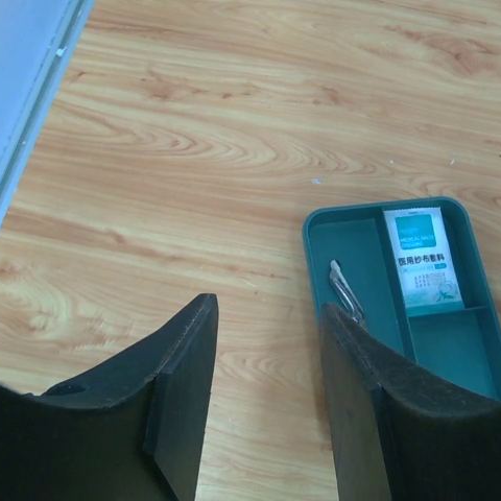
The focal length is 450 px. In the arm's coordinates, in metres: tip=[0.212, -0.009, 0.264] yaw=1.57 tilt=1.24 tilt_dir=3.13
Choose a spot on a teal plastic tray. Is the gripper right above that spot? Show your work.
Teal plastic tray: pixel (450, 341)
Spot straight below the gripper: (255, 383)
Offset right in the picture ≈ 0.174 m
Offset up in the picture ≈ 0.040 m
Picture right, in the arm's axes = (cos(yaw), sin(yaw)) = (cos(1.57), sin(1.57)) = (0.001, 1.000)
Picture up, in the arm's axes = (-sin(yaw), cos(yaw)) = (-1.000, 0.001)
Move = offset right × picture right + offset up × picture up = 0.174 × (0.001, 1.000) + 0.040 × (-1.000, 0.001) = (-0.040, 0.174) m
Target = tip + move = (0.212, -0.009) + (-0.040, 0.174) = (0.172, 0.165) m
Length of the move = √((-0.040)² + 0.174²) = 0.179 m
Lined up (within 0.02 m)? 0.179 ≥ 0.02, so no
